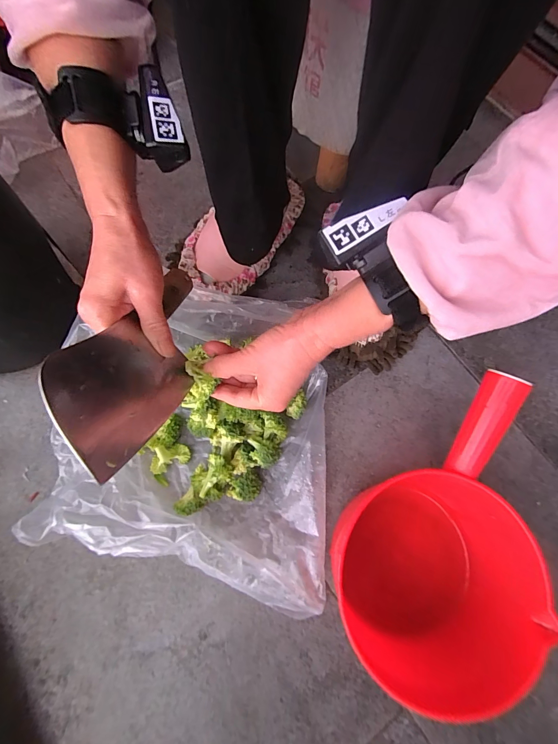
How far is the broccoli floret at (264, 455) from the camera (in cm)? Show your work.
Edges: (249, 453), (280, 453)
True size ≈ 3.5 cm
Size in pixels = 280 - 249 = 31 px
Focal length ≈ 330 px
Depth = focal length * true size / size in pixels = 330 * 3.5 / 31 = 37.3 cm
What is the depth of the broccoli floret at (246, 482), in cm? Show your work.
Edges: (228, 484), (262, 484)
True size ≈ 3.9 cm
Size in pixels = 262 - 228 = 34 px
Depth = focal length * true size / size in pixels = 330 * 3.9 / 34 = 37.9 cm
